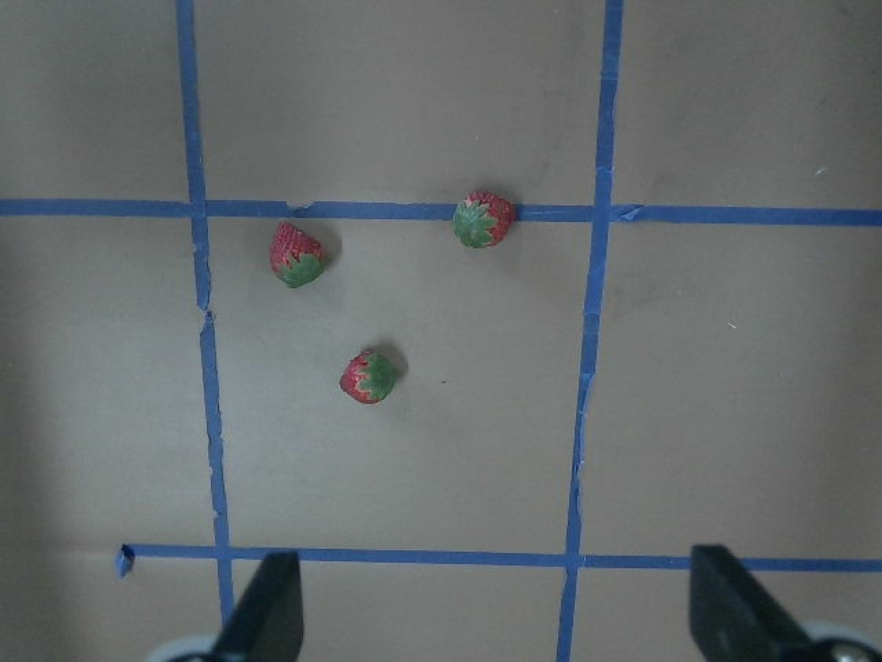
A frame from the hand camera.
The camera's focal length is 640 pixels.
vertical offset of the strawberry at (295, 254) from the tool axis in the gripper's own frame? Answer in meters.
up by 0.081

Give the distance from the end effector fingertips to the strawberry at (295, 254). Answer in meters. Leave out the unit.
0.245

